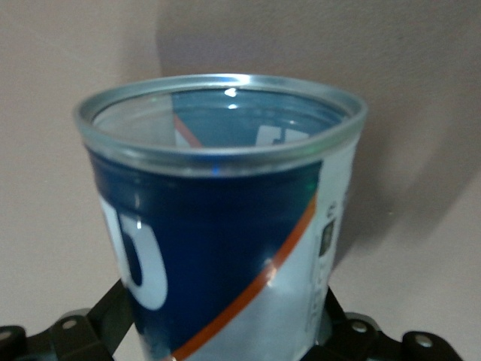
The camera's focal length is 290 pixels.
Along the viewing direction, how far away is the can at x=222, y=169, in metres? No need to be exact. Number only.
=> 0.08
